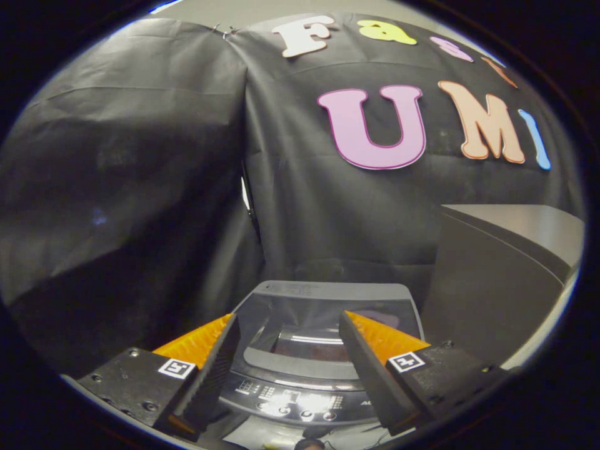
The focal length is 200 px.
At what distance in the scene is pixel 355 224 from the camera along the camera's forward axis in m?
0.307

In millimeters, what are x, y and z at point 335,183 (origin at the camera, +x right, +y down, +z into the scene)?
(54, -72, 301)

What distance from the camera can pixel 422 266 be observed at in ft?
0.966

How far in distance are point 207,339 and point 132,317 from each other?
0.982 feet

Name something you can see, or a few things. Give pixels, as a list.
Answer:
- control panel [292,400]
- grey top-loading washing machine [324,290]
- tall grey box-like cabinet [498,275]

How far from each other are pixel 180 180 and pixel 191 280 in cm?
21.3

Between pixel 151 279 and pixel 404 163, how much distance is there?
18.54 inches

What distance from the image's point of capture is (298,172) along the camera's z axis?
1.016 feet

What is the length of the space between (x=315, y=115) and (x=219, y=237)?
294 mm

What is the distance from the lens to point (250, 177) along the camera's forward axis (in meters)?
0.326

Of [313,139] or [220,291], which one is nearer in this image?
[313,139]

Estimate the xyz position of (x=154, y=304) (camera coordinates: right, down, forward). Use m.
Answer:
(-0.264, 0.163, 0.277)

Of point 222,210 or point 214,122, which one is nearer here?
point 214,122

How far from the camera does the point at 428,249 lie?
0.936 ft

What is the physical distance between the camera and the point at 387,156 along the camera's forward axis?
269mm

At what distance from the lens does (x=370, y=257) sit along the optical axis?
1.022 ft

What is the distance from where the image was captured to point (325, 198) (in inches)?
12.21
